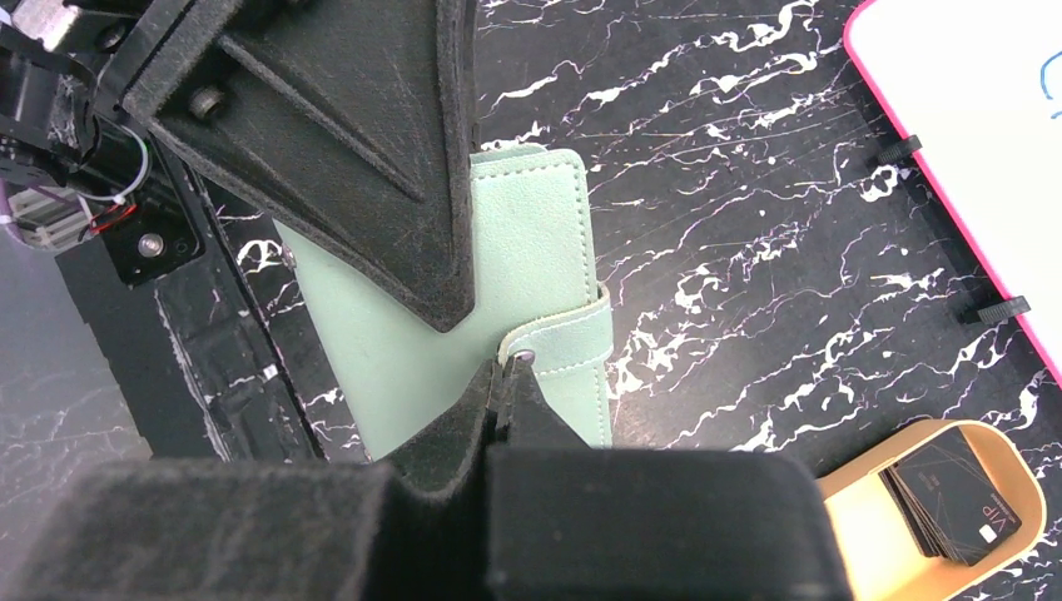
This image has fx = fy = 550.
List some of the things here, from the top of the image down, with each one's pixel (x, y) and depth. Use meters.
- whiteboard with pink frame: [978, 83]; 0.412 m
- black card: [944, 476]; 0.406 m

